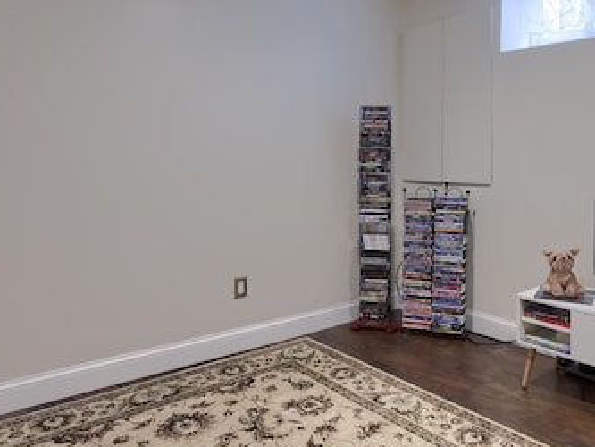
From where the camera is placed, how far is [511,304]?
3358 mm

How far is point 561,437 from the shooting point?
2.25 meters

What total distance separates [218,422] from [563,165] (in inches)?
92.2

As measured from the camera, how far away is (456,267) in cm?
347

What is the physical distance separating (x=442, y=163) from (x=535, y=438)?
6.62 ft

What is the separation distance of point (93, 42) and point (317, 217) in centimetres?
177

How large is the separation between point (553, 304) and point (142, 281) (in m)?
2.24

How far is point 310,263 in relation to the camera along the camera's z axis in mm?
3770

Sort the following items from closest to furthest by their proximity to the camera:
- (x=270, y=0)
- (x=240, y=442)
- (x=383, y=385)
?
(x=240, y=442), (x=383, y=385), (x=270, y=0)

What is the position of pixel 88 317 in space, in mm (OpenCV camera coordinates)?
(-1061, 470, 3018)

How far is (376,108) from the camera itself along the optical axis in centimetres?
369

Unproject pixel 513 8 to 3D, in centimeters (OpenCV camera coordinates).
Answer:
(146, -146, 322)

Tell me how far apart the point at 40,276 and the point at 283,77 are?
1.80 m

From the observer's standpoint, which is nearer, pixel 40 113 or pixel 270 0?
pixel 40 113

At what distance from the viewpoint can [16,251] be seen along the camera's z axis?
110 inches

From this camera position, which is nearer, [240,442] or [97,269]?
[240,442]

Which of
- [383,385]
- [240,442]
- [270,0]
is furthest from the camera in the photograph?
[270,0]

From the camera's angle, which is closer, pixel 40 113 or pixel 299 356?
pixel 40 113

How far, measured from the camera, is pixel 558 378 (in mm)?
2820

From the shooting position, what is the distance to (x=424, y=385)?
9.31 ft

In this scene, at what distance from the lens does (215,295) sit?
339 centimetres

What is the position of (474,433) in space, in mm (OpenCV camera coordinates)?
(792, 920, 2319)

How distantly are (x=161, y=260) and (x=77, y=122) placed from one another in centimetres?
88
